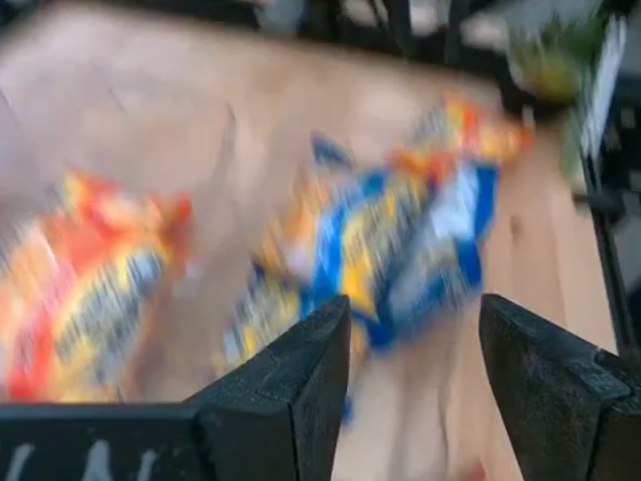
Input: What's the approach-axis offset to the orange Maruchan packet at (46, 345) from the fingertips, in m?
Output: ~0.128 m
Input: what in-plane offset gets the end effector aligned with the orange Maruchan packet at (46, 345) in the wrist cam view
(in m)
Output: left: 0.214 m; down: 0.093 m
